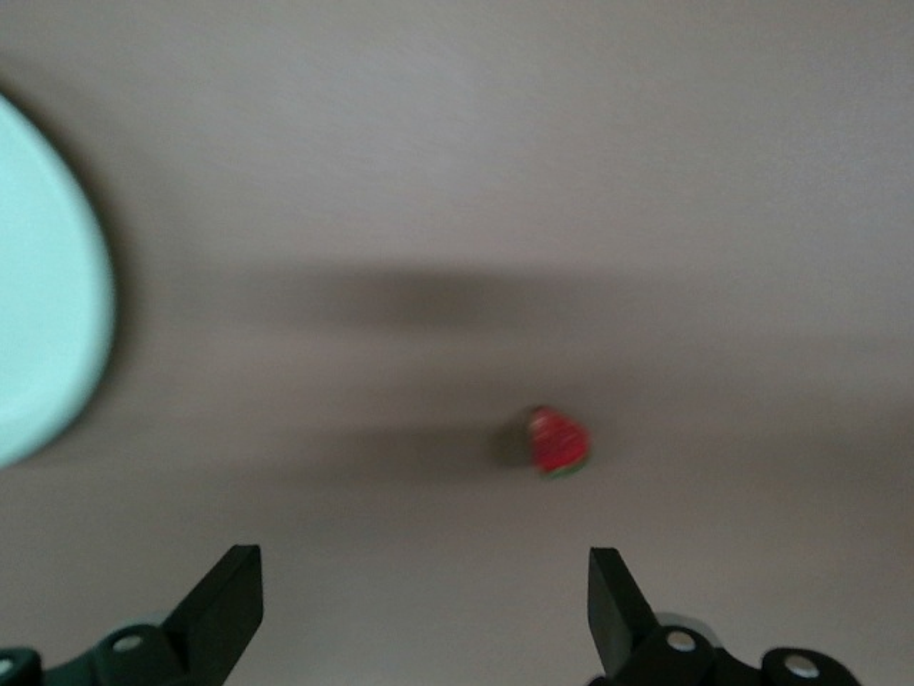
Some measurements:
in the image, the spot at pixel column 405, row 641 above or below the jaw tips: below
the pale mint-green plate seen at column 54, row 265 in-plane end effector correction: 17.7 cm left, 9.3 cm up
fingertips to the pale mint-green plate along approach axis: 9.6 cm
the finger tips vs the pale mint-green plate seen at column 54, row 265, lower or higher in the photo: lower
